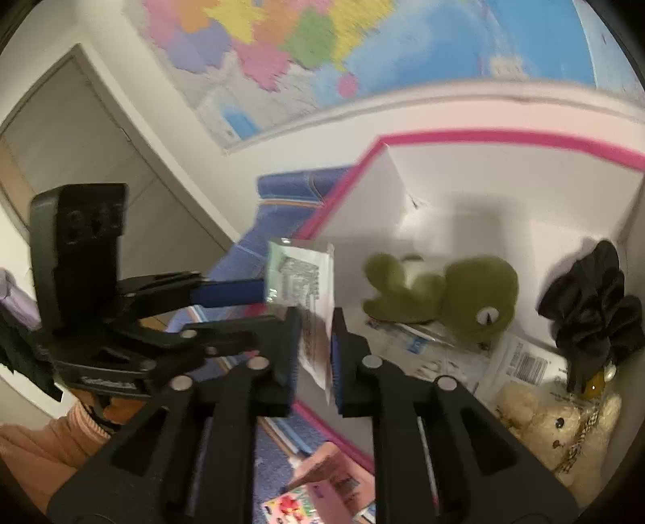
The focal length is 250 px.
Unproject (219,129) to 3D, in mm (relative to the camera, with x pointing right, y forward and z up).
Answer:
(-244, 552, 318)

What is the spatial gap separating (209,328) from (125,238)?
1394 mm

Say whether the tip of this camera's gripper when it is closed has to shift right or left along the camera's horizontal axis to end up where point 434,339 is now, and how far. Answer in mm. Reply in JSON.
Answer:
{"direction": "right", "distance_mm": 96}

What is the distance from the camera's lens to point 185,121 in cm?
65.0

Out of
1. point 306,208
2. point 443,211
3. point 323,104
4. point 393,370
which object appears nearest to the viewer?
point 393,370

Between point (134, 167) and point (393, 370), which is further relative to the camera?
point (134, 167)

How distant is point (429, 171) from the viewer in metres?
0.237

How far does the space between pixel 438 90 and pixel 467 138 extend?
60mm

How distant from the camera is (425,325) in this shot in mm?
186

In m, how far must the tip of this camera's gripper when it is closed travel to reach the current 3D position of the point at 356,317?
0.103

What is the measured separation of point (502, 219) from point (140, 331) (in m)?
0.325

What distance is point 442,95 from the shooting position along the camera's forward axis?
18.4 cm

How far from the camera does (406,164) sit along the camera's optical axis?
24.9 centimetres

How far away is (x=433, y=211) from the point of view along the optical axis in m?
0.273

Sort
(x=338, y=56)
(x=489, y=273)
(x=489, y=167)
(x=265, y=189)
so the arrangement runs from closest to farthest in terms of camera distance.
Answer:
(x=489, y=273) → (x=489, y=167) → (x=338, y=56) → (x=265, y=189)

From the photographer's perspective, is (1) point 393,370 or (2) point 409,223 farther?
(2) point 409,223

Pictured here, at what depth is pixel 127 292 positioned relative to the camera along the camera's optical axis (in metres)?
0.147

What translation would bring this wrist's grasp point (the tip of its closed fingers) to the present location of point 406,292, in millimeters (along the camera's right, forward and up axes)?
(67, 43, 8)

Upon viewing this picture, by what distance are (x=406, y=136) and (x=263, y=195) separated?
16.69 inches

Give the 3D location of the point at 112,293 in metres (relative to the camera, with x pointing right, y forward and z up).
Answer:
(-0.143, 0.132, -0.029)

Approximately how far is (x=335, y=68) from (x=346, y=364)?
0.984ft

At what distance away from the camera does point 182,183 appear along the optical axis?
1223 mm

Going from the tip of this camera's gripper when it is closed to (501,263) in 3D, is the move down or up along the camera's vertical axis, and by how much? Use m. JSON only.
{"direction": "up", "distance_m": 0.029}

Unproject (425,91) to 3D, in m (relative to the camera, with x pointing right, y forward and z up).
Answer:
(0.113, 0.192, 0.162)

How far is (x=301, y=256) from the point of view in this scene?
13.6cm

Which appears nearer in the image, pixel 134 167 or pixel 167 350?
pixel 167 350

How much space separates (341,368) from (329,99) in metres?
0.317
